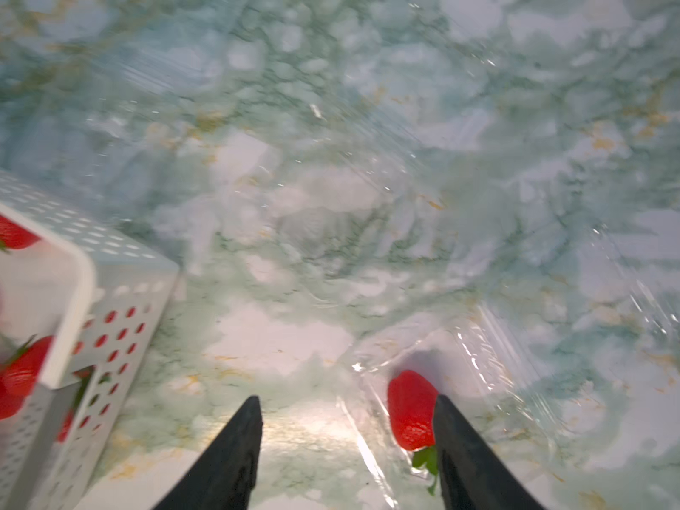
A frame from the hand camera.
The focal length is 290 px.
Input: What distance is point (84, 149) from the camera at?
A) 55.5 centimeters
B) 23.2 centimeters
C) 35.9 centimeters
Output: B)
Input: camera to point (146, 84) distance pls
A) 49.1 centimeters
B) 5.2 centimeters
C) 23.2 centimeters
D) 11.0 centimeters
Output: C)
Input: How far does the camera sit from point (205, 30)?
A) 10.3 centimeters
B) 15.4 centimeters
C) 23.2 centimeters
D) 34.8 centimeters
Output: C)
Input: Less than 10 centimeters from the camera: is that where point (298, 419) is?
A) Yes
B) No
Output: B)
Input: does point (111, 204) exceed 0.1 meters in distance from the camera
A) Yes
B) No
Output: A)
